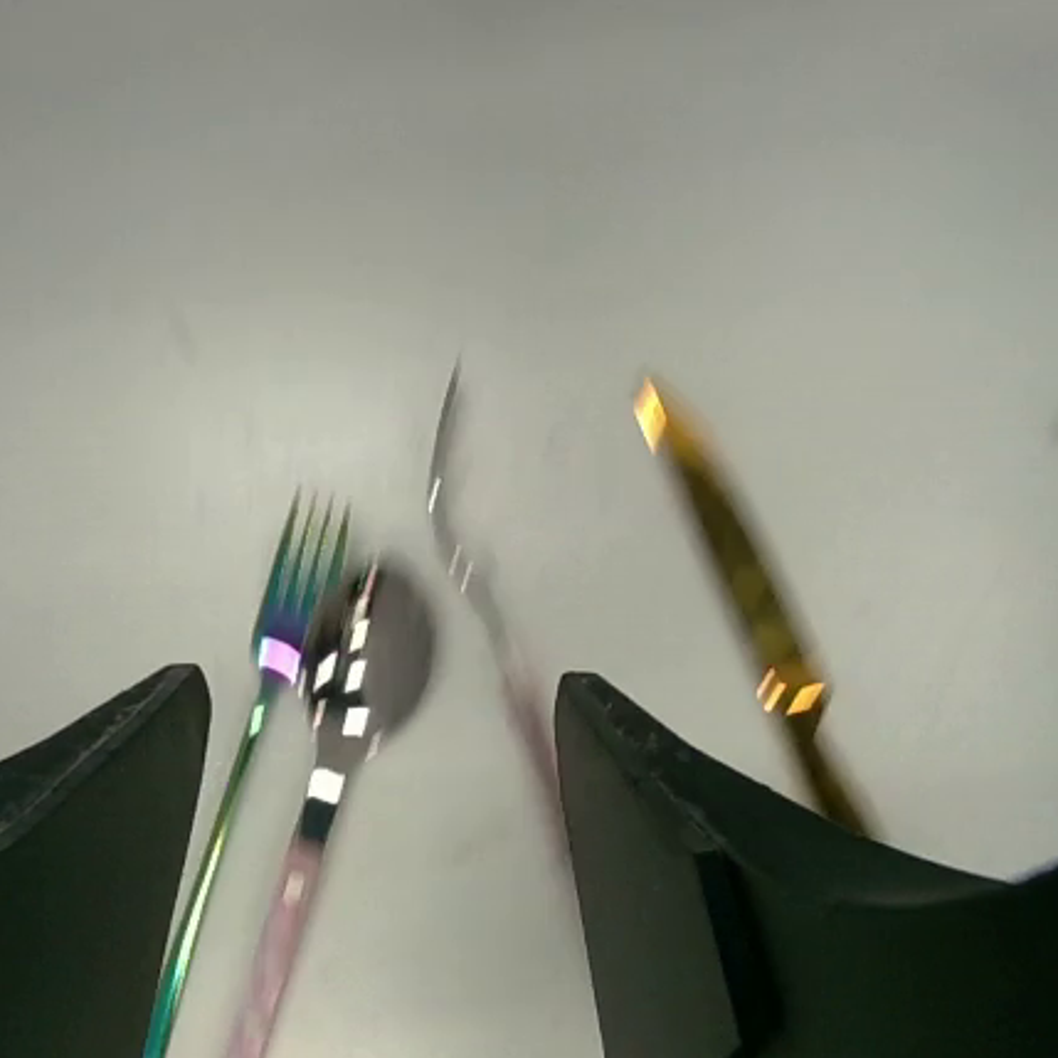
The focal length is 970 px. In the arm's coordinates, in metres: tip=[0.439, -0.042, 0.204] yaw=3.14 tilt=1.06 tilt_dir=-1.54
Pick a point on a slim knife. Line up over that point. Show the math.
Slim knife: pixel (464, 570)
Going straight down, the gripper lands at: (428, 725)
Error right in the image ≈ 0.013 m
Error up in the image ≈ 0.053 m
Image right, in the arm's axes = (cos(yaw), sin(yaw)) = (cos(3.14), sin(3.14)) = (-1.000, 0.002)
Image up, in the arm's axes = (-sin(yaw), cos(yaw)) = (-0.002, -1.000)
Move = error right * image right + error up * image up = 0.013 * (-1.000, 0.002) + 0.053 * (-0.002, -1.000) = (-0.013, -0.053) m
New position = tip + move = (0.439, -0.042) + (-0.013, -0.053) = (0.426, -0.095) m
Distance to move = sqrt((-0.013)^2 + (-0.053)^2) = 0.055 m
Lined up already (within 0.02 m)? 0.055 >= 0.02, so no
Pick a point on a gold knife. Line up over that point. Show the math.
Gold knife: pixel (736, 578)
Going straight down, the gripper lands at: (428, 725)
Error right in the image ≈ 0.105 m
Error up in the image ≈ 0.049 m
Image right, in the arm's axes = (cos(yaw), sin(yaw)) = (cos(3.14), sin(3.14)) = (-1.000, 0.002)
Image up, in the arm's axes = (-sin(yaw), cos(yaw)) = (-0.002, -1.000)
Move = error right * image right + error up * image up = 0.105 * (-1.000, 0.002) + 0.049 * (-0.002, -1.000) = (-0.105, -0.049) m
New position = tip + move = (0.439, -0.042) + (-0.105, -0.049) = (0.334, -0.091) m
Distance to move = sqrt((-0.105)^2 + (-0.049)^2) = 0.116 m
Lined up already (within 0.02 m)? 0.116 >= 0.02, so no
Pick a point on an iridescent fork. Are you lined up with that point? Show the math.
Iridescent fork: pixel (284, 602)
Going straight down, the gripper lands at: (428, 725)
Error right in the image ≈ -0.051 m
Error up in the image ≈ 0.042 m
Image right, in the arm's axes = (cos(yaw), sin(yaw)) = (cos(3.14), sin(3.14)) = (-1.000, 0.002)
Image up, in the arm's axes = (-sin(yaw), cos(yaw)) = (-0.002, -1.000)
Move = error right * image right + error up * image up = -0.051 * (-1.000, 0.002) + 0.042 * (-0.002, -1.000) = (0.051, -0.042) m
New position = tip + move = (0.439, -0.042) + (0.051, -0.042) = (0.490, -0.084) m
Distance to move = sqrt(0.051^2 + (-0.042)^2) = 0.066 m
Lined up (within 0.02 m)? 0.066 >= 0.02, so no
